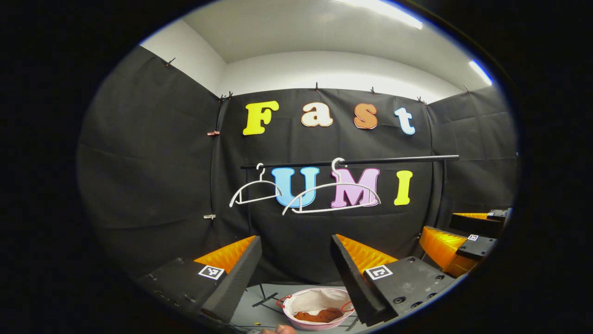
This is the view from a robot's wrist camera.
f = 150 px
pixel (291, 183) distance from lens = 102.2 cm
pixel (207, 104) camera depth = 100.2 cm
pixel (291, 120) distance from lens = 107.7 cm
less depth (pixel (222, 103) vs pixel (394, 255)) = pixel (394, 255)
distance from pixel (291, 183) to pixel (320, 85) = 102.2 cm
